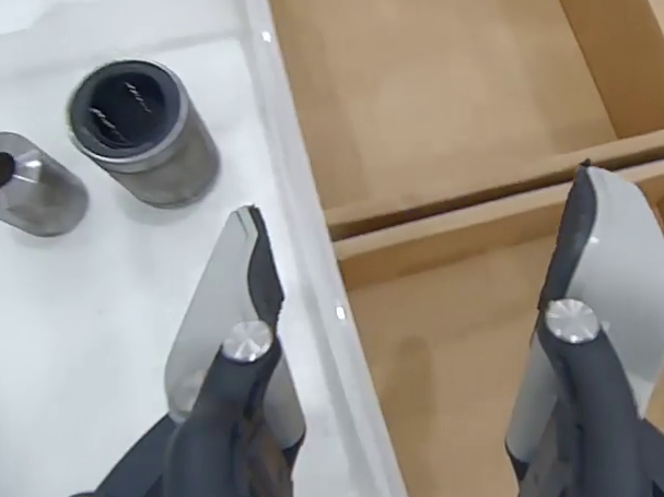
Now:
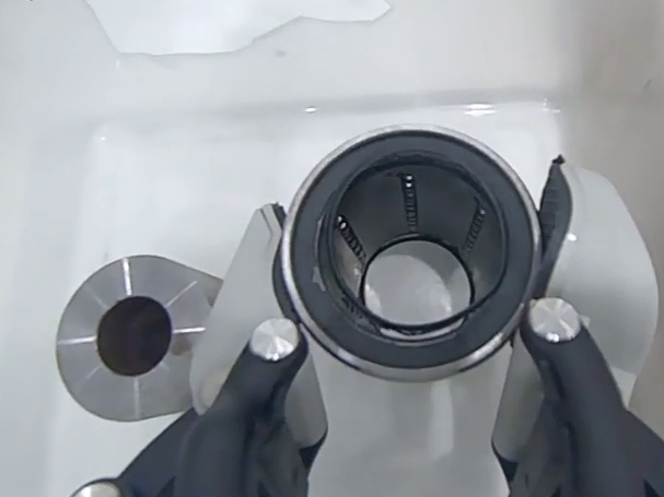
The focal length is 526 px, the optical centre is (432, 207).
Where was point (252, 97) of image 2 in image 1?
[44, 59]
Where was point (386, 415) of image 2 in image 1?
[160, 218]
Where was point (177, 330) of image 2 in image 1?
[18, 161]
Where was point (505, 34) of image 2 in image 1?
out of view
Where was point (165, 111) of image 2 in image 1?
out of view
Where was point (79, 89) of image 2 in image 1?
out of view
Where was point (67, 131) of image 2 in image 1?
out of view
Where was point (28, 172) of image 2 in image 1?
out of view
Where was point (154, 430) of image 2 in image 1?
[18, 257]
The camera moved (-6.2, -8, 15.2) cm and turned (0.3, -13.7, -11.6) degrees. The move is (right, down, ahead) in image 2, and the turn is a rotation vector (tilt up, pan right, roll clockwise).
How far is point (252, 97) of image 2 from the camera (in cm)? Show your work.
Same point in image 1: (44, 59)
Lens distortion: too large to triangulate
Estimated depth ≈ 18.3 cm
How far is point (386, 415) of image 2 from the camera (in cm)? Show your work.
Same point in image 1: (160, 218)
Lens distortion: small
Corrected for the turn = (160, 218) rotated by (-0.3, 13.7, 11.6) degrees = (306, 182)
Parallax in y = 182 - 415 = -233 px
Pixels from centre = 182 - 207 = -25 px
Depth = (focal length · move down - pixels from centre · move ahead) / parallax = (526 · (-8) - (-25) · 15.2) / (-233) = (-4208 - (-380)) / (-233) = -3828 / (-233) = 16.4 cm
